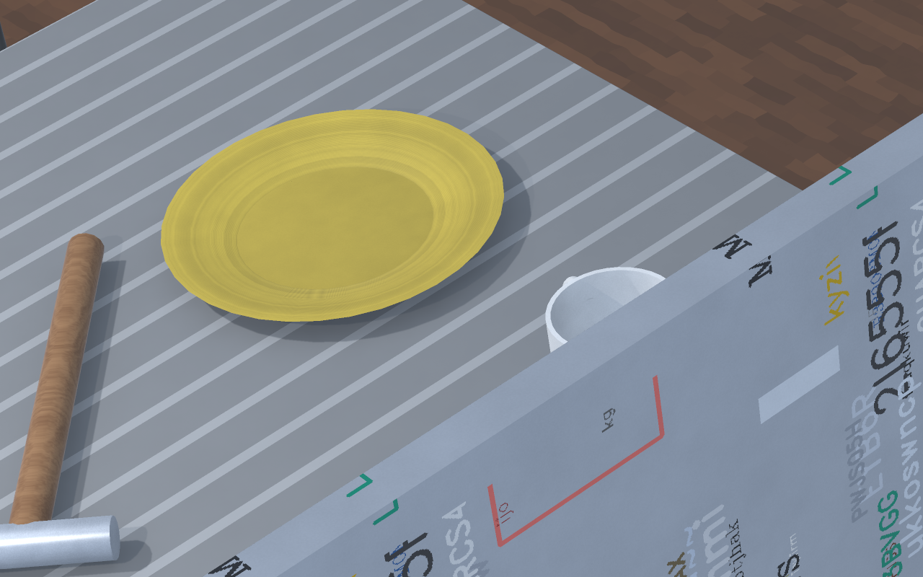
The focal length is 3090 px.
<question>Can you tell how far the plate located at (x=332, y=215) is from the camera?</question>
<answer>2.09 m</answer>
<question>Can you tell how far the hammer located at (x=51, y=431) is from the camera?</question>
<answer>1.92 m</answer>
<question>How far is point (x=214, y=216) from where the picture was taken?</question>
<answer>2.10 m</answer>
